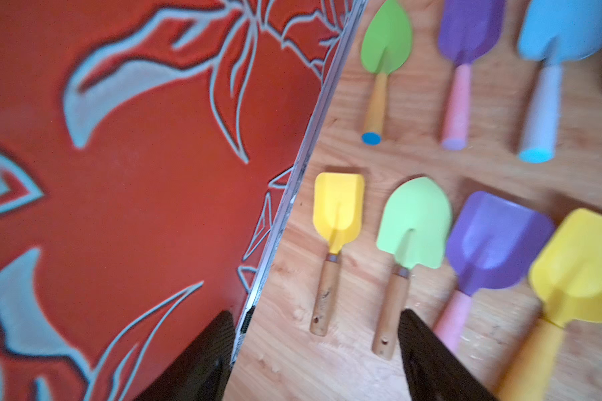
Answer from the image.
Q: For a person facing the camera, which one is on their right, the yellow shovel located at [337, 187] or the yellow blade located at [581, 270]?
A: the yellow shovel
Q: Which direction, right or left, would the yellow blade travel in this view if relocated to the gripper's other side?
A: left
